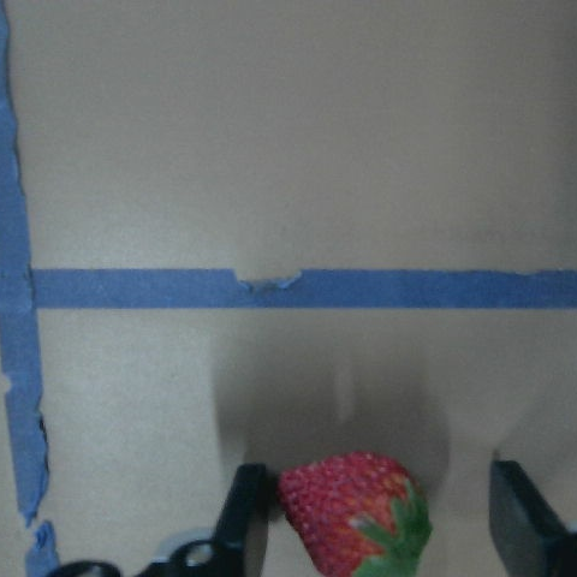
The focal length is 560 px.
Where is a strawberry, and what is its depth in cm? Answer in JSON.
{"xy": [355, 507], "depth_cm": 12.3}
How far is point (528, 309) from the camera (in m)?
0.142
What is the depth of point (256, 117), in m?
0.131
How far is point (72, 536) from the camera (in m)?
0.152
